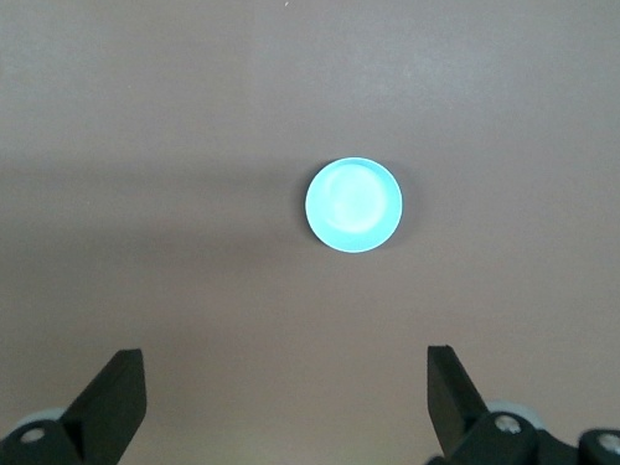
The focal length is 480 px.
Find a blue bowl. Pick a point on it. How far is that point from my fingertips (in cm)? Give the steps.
Where the fingertips would meet: at (286, 355), depth ≈ 16.4 cm
Blue bowl: at (355, 200), depth ≈ 63.2 cm
Forward = object depth − fingertip depth = 63.2 − 16.4 = 46.8 cm
Right of the fingertips ≈ 5.9 cm
Down from the fingertips ≈ -3.4 cm
Straight-line distance = √(forward² + right² + down²) = √(46.8² + 5.9² + (-3.4)²) = 47.3 cm
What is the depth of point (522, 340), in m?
0.67
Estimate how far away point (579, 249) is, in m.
0.64
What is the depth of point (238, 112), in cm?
62.2
